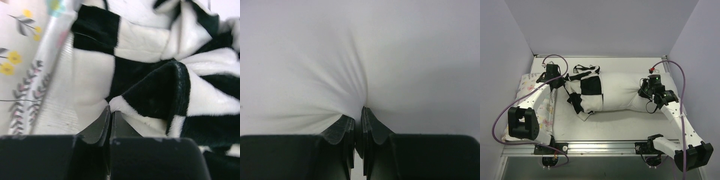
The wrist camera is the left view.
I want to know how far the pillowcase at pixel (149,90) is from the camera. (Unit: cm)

13.3 cm, roughly.

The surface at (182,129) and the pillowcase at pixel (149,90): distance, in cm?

roughly 4.5 cm

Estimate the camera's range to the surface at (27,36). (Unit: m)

Close to 0.158 m.

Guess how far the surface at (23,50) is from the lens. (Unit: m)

I'd say 0.161 m.

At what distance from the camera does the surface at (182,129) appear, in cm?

Roughly 12.9 cm.

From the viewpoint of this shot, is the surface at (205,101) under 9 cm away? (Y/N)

N.

